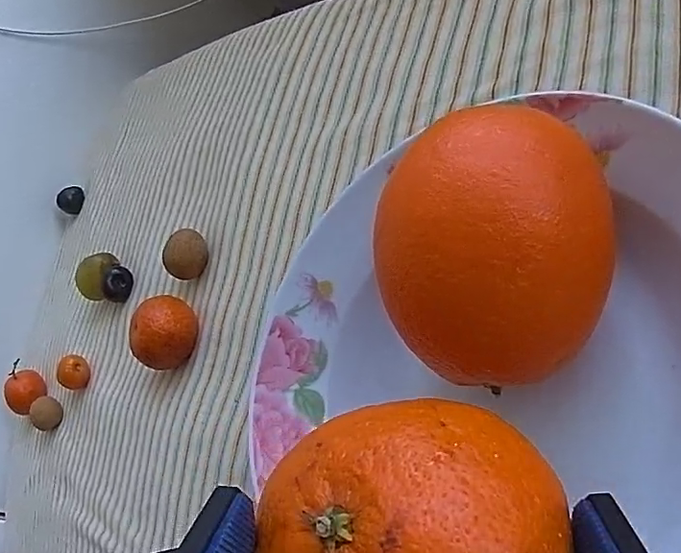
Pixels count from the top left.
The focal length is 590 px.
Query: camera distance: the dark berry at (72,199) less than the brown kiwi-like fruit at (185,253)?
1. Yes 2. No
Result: 2
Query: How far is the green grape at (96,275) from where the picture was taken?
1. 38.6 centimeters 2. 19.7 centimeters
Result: 1
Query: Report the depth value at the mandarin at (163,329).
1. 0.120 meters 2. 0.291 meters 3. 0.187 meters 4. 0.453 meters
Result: 2
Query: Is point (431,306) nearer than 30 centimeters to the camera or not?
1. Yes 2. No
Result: 1
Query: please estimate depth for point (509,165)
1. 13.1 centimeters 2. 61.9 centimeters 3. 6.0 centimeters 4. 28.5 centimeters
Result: 1
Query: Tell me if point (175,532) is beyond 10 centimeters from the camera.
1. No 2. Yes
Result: 2
